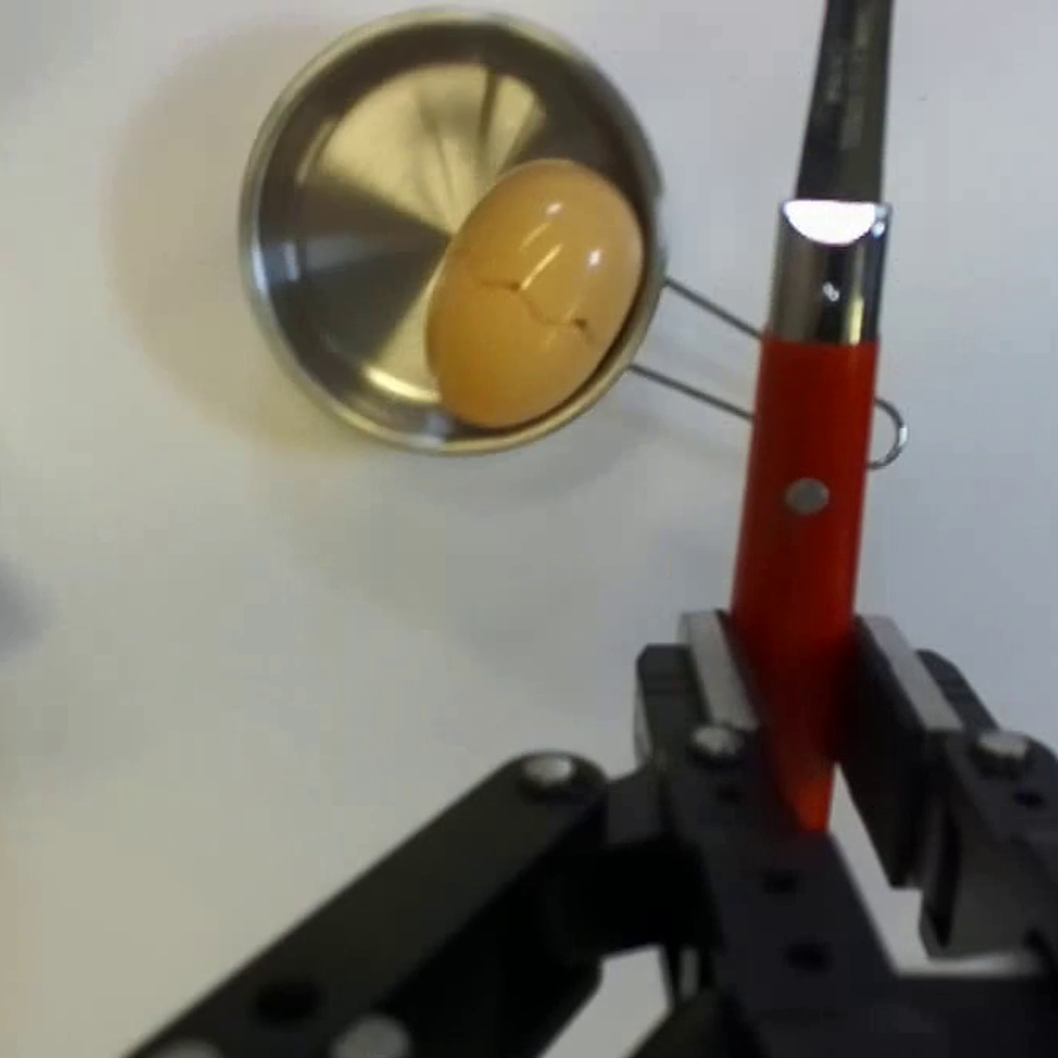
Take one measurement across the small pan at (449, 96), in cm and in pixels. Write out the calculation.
True size ~ 10.0 cm
Edge pixels: (245, 257), (660, 206)
Size in the image = sqrt((660 - 245)**2 + (257 - 206)**2) = 418 px
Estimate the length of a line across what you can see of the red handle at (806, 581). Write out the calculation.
True size ~ 1.7 cm
Edge pixels: (735, 574), (856, 586)
Size in the image = sqrt((856 - 735)**2 + (586 - 574)**2) = 122 px
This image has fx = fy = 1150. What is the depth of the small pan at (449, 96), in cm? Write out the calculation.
Depth = focal length * true size / size in the image = 1150 * 10.0 / 418 = 27.5 cm
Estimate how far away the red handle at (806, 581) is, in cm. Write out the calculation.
Depth = focal length * true size / size in the image = 1150 * 1.7 / 122 = 16.0 cm
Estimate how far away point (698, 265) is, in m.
0.300
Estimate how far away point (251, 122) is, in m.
0.296
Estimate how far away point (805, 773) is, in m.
0.166
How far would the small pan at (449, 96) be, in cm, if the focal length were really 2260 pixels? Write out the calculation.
Depth = focal length * true size / size in the image = 2260 * 10.0 / 418 = 54.1 cm
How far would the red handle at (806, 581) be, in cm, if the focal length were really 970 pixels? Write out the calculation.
Depth = focal length * true size / size in the image = 970 * 1.7 / 122 = 13.5 cm
